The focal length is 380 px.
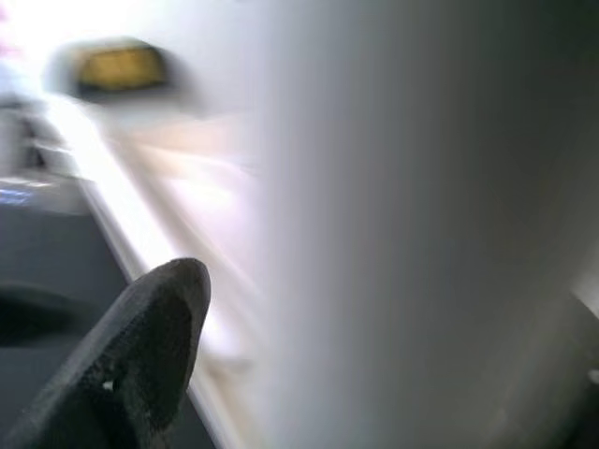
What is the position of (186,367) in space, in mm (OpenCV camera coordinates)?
(-23, 31, 78)

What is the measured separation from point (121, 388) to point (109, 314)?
0.041 ft

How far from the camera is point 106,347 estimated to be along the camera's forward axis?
60 mm

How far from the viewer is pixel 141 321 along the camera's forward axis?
2.58 inches

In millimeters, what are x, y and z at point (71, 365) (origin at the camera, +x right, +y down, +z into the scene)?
(-35, 23, 59)

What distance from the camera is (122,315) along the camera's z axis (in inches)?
2.52

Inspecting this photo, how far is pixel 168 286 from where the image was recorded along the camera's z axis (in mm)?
73

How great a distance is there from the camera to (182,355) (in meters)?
0.078

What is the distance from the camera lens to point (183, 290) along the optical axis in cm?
7.8

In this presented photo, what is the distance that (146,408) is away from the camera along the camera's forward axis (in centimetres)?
6.5

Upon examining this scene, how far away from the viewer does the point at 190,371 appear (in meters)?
0.080

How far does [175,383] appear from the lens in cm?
7.3

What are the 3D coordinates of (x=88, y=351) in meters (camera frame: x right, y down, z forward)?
(-0.033, 0.021, 0.059)
